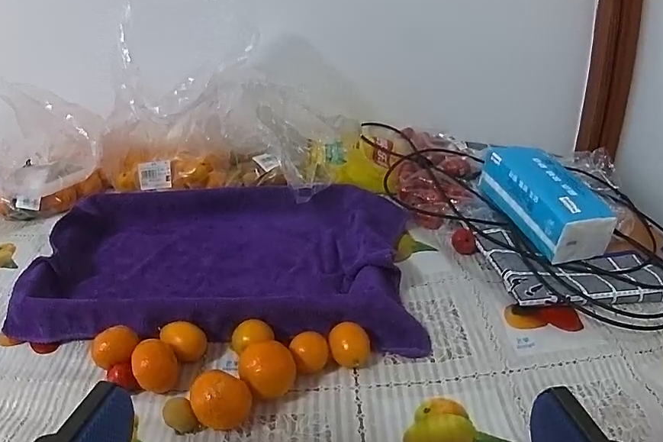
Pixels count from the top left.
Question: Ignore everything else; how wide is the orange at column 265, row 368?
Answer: 0.038m

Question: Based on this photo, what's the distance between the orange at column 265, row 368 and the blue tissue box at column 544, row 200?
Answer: 0.326m

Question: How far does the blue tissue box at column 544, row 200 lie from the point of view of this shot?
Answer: 0.451m

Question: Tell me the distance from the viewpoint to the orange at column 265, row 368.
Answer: 0.322m

